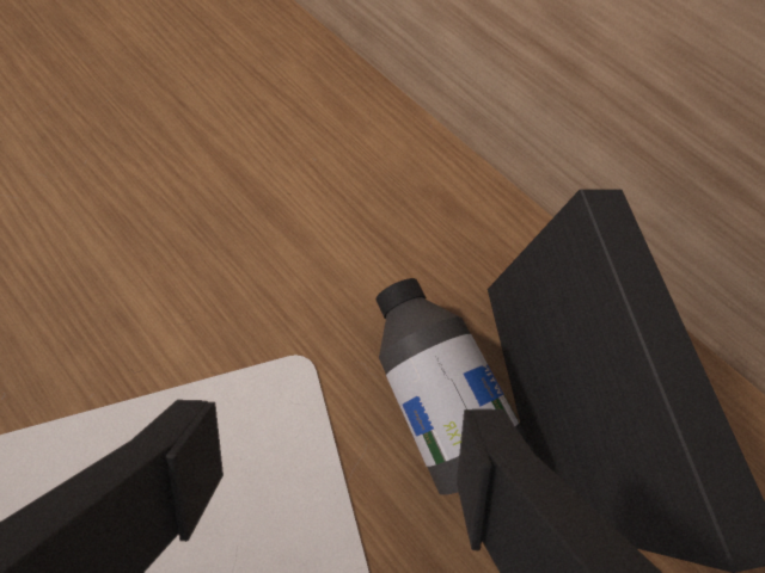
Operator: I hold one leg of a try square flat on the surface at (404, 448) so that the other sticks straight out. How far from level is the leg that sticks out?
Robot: 90°
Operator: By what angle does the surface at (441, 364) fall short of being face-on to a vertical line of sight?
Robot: 12°
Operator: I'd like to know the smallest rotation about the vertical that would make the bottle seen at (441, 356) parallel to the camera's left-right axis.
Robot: 66°
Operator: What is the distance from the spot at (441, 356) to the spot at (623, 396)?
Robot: 83 millimetres
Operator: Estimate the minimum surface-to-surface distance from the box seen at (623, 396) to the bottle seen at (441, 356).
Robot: 14 millimetres
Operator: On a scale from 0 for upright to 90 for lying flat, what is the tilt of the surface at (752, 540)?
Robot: 90°
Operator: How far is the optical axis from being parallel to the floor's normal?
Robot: 26°
